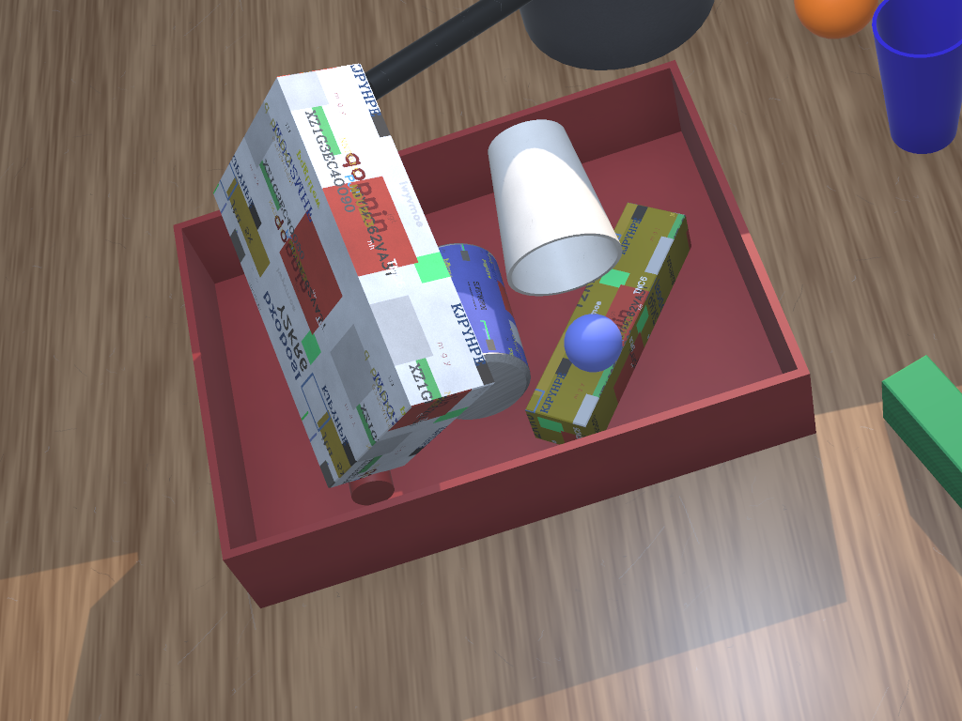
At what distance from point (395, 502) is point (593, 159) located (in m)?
0.36

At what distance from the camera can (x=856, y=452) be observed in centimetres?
109.6

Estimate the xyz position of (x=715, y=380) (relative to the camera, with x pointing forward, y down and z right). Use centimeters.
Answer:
(114.8, 1.4, 16.4)

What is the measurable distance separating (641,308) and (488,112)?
27.7 centimetres

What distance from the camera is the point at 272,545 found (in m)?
1.07

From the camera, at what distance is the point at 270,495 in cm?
117.8

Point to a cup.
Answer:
[548, 212]

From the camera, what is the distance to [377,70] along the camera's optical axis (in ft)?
4.00

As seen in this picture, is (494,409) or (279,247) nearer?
(279,247)

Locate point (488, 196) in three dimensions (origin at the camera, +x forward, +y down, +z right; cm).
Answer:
(128.8, -12.9, 0.6)

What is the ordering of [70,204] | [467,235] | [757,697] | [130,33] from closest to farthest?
[757,697] → [467,235] → [70,204] → [130,33]

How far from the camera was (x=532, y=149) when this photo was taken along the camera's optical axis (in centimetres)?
113.9

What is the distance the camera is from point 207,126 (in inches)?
55.35

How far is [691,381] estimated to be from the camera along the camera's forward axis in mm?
1152

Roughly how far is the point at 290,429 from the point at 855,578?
421 mm

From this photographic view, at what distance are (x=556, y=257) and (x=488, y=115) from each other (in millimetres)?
211

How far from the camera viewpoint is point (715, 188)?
1.18 meters

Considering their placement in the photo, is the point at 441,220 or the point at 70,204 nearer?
the point at 441,220
